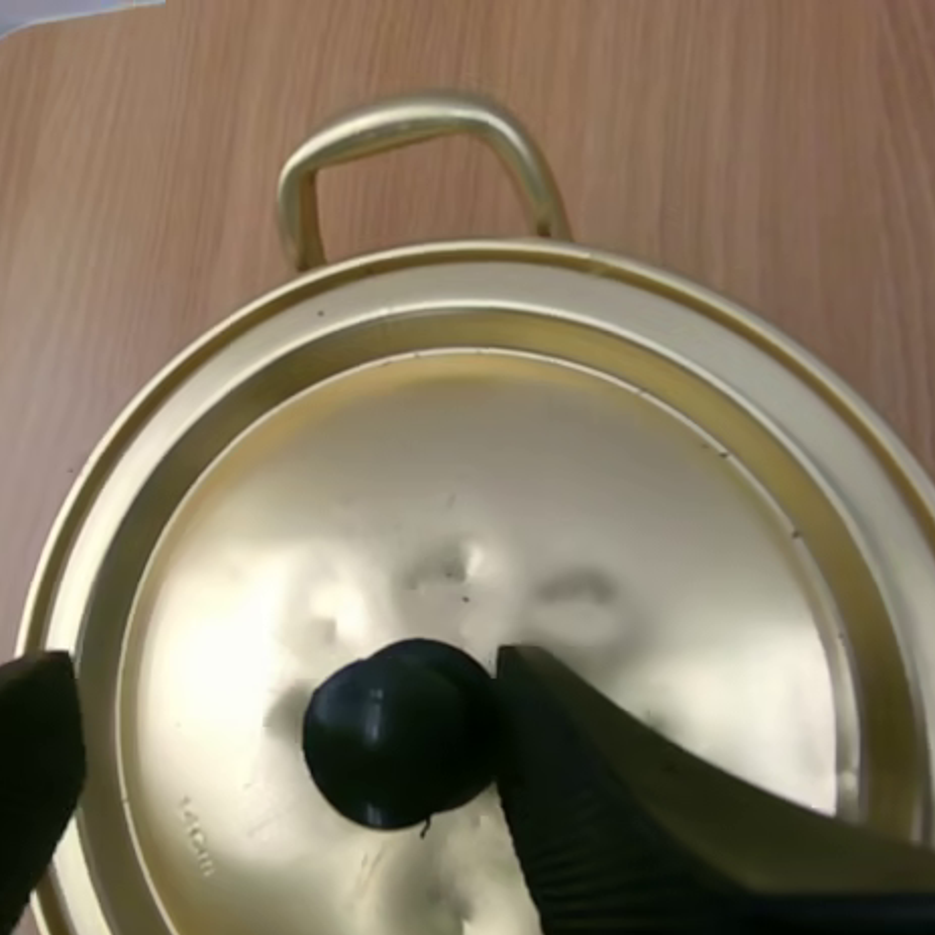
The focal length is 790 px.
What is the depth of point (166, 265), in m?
0.24
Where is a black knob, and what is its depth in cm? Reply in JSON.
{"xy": [402, 725], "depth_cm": 10.7}
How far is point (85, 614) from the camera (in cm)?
15.0
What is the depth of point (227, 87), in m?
0.24
